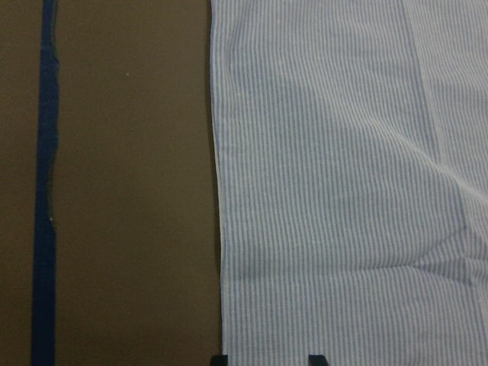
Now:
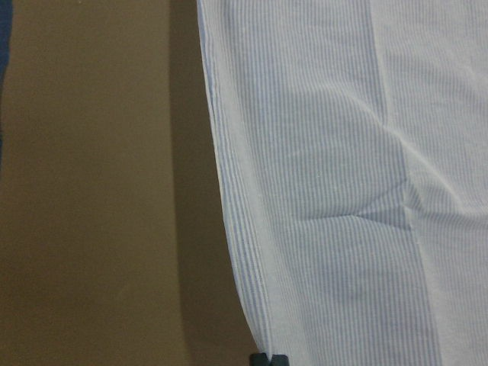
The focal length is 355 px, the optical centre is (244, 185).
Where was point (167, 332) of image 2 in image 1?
out of view
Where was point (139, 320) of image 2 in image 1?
out of view
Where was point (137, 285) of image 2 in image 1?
out of view
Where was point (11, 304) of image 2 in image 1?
out of view
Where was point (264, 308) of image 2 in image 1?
out of view
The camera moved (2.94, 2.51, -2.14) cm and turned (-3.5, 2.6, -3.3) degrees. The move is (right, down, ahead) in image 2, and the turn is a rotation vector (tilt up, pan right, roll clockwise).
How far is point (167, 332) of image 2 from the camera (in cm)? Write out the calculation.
Match in image 1: out of view, so can't triangulate
Depth by eye ≈ 19.1 cm
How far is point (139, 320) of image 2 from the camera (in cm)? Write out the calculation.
Match in image 1: out of view, so can't triangulate
Depth by eye ≈ 18.9 cm
